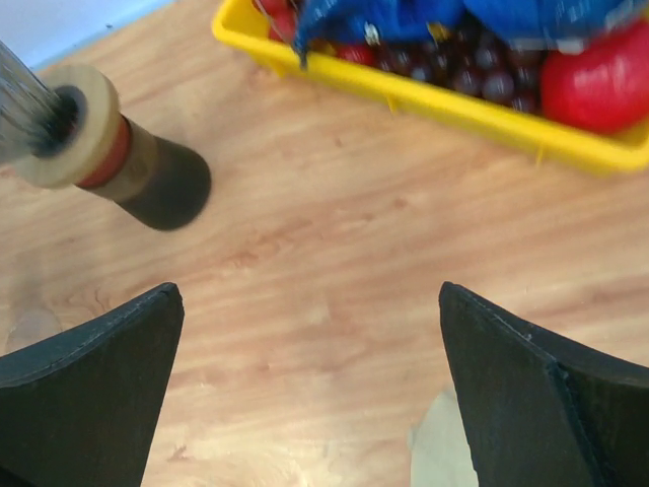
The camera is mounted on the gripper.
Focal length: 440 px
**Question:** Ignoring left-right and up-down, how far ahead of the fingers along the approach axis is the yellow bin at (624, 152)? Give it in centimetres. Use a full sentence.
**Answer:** Moving straight along its axis, the tool tip reaches the level of the yellow bin after 12.8 centimetres.

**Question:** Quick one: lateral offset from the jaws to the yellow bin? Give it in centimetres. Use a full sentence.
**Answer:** Relative to the jaws, the side-to-side position of the yellow bin is 19.6 centimetres right.

